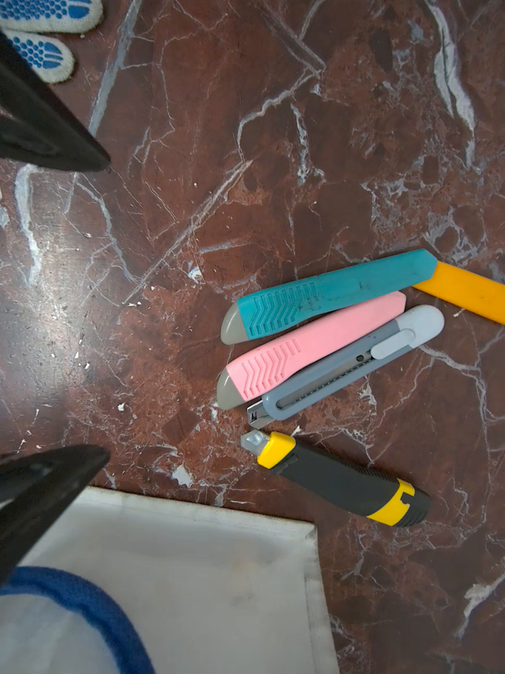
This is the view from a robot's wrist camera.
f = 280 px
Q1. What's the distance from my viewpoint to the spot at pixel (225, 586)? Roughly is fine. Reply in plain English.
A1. The z-distance from the camera to the spot at pixel (225, 586) is 0.21 m.

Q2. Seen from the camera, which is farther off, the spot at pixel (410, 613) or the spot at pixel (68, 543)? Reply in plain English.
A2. Out of the spot at pixel (410, 613) and the spot at pixel (68, 543), the one further from the camera is the spot at pixel (410, 613).

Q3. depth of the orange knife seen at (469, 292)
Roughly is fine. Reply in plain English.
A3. Relative to the camera, the orange knife seen at (469, 292) sits at a depth of 0.22 m.

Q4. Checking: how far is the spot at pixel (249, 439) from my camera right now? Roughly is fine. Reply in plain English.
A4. In this image, the depth of the spot at pixel (249, 439) is roughly 0.24 m.

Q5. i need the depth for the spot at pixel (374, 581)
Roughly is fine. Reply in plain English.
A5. Seen from the camera, the spot at pixel (374, 581) lies at a depth of 0.29 m.

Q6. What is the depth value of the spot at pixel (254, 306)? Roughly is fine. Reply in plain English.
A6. From where the picture was taken, the spot at pixel (254, 306) is about 0.21 m away.

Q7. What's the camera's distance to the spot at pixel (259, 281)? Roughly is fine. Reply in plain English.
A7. The picture puts the spot at pixel (259, 281) at a depth of 0.22 m.

